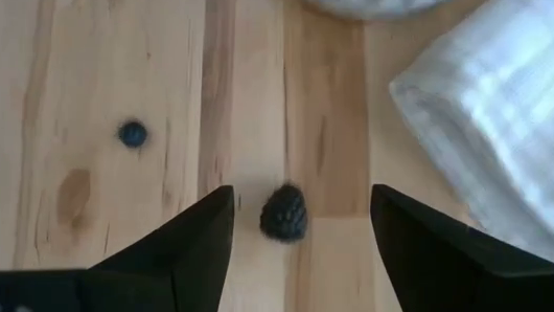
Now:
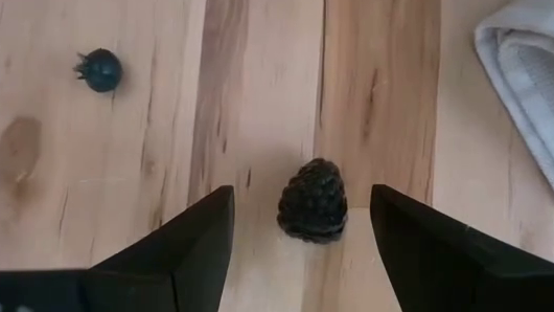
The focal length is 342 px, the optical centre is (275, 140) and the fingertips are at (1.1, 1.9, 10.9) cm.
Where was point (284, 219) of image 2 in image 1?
[265, 227]
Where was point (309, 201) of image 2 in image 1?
[281, 214]
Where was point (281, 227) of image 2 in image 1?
[263, 233]
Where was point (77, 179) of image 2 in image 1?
[117, 211]
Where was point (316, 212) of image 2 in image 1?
[288, 221]
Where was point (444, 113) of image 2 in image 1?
[375, 144]
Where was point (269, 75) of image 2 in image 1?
[249, 127]
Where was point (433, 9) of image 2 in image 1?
[360, 72]
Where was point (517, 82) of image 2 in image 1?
[421, 119]
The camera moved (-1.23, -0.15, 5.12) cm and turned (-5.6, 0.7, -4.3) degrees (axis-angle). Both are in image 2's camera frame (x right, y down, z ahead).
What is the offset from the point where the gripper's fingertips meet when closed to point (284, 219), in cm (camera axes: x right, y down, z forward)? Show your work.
Match in image 1: (265, 227)
Lens distortion: small
Corrected for the turn = (265, 227) rotated by (5.6, -0.7, 4.3) degrees = (256, 191)
Parallax in x = 256 - 284 = -28 px
Pixels from centre = 256 - 275 = -19 px
Depth = (focal length * move right - pixels from centre * move ahead) / parallax = (342 * (-1.23) - (-19) * 5.12) / (-28) = (-420.66 - (-97.28)) / (-28) = -323.38 / (-28) = 11.5 cm
Right of the camera = (x - centre x) * depth / focal length = (284 - 275) * 11.5 / 342 = 0.3 cm
Down from the camera = (y - centre y) * depth / focal length = (219 - 140) * 11.5 / 342 = 2.7 cm
Offset = (right, down, depth) - fingertips = (0.3, 2.7, 11.5) - (1.1, 1.9, 10.9) = (-0.8, 0.8, 0.6) cm
Is that point where the fingertips would close? maybe
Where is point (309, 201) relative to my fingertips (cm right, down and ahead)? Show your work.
Match in image 1: (281, 214)
Lens distortion: small
Corrected for the turn = (281, 214) rotated by (5.6, -0.7, 4.3) degrees = (273, 180)
Parallax in x = 273 - 309 = -36 px
Pixels from centre = 273 - 275 = -2 px
Depth = (focal length * move right - pixels from centre * move ahead) / parallax = (342 * (-1.23) - (-2) * 5.12) / (-36) = (-420.66 - (-10.24)) / (-36) = -410.42 / (-36) = 11.4 cm
Right of the camera = (x - centre x) * depth / focal length = (309 - 275) * 11.4 / 342 = 1.1 cm
Down from the camera = (y - centre y) * depth / focal length = (201 - 140) * 11.4 / 342 = 2.0 cm
Offset = (right, down, depth) - fingertips = (1.1, 2.0, 11.4) - (1.1, 1.9, 10.9) = (0.0, 0.1, 0.5) cm
Is that point where the fingertips would close? yes
